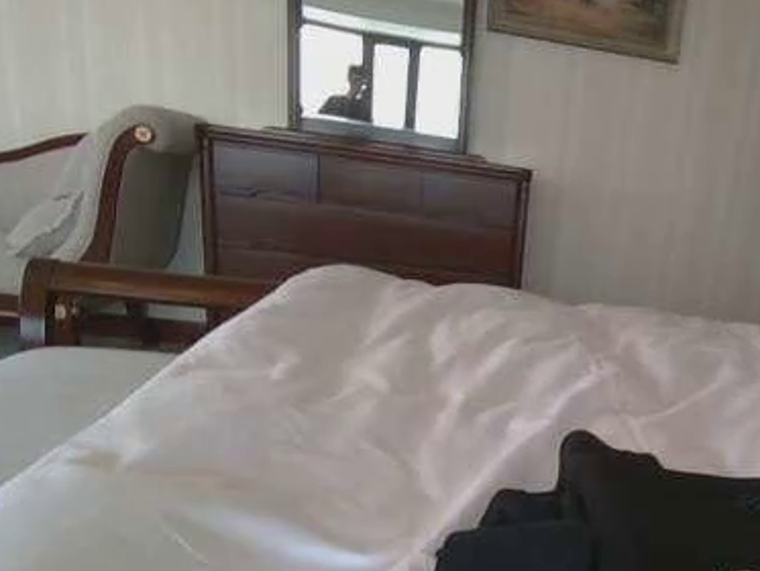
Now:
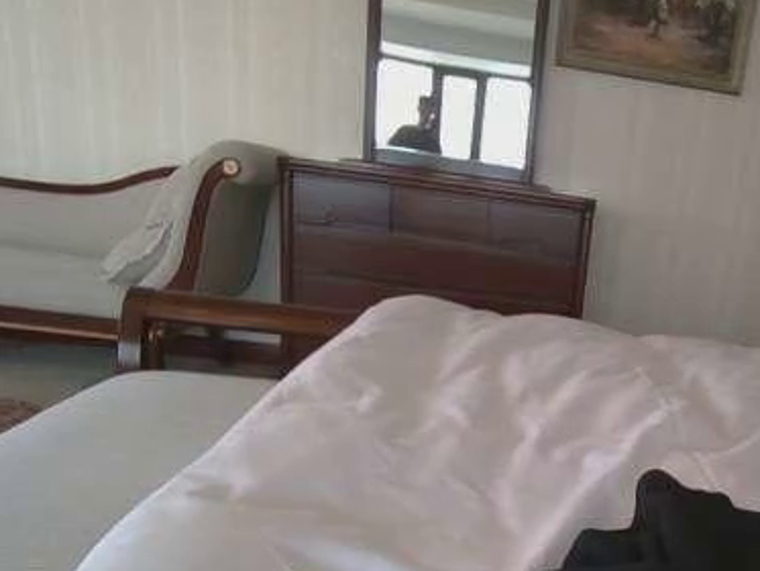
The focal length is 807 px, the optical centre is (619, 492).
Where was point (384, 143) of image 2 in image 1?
[312, 112]
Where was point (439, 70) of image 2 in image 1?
[369, 38]
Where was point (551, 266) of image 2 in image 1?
[487, 236]
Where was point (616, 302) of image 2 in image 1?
[555, 272]
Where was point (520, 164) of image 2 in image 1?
[454, 133]
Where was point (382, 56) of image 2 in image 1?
[304, 21]
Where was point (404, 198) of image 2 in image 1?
[332, 168]
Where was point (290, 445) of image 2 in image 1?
[190, 412]
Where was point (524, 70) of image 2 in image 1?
[456, 37]
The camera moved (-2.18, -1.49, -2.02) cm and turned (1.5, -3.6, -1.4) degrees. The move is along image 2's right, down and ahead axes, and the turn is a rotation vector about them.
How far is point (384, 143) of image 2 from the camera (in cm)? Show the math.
Match in image 1: (312, 112)
Lens distortion: small
Without the rotation = (312, 112) rotated by (-1.5, 3.6, 1.4) degrees = (381, 139)
Shift in y = 139 - 143 = -4 px, too small to triangulate
Depth ~ 326.2 cm
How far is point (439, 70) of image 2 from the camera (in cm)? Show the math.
Match in image 1: (369, 38)
Lens distortion: small
Without the rotation = (369, 38) rotated by (-1.5, 3.6, 1.4) degrees = (437, 67)
Shift in y = 67 - 70 = -3 px, too small to triangulate
Depth ~ 321.0 cm
